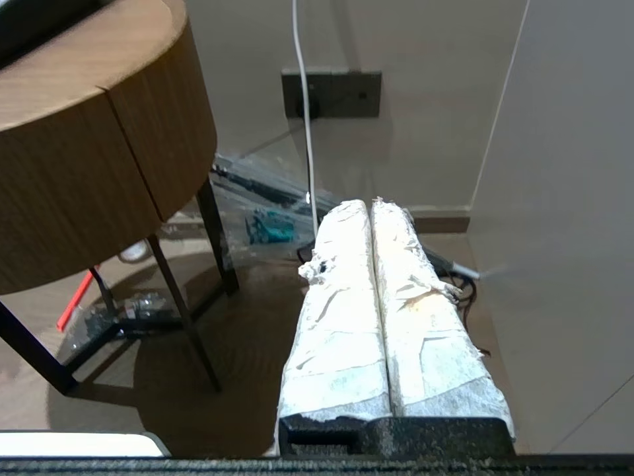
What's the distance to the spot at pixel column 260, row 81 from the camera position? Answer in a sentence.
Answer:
Measured from the camera, the spot at pixel column 260, row 81 is 75.9cm away.
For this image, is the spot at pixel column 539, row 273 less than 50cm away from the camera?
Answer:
nope
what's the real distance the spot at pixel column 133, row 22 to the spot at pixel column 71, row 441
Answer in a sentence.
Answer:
Between the spot at pixel column 133, row 22 and the spot at pixel column 71, row 441, the distance is 43.2cm.
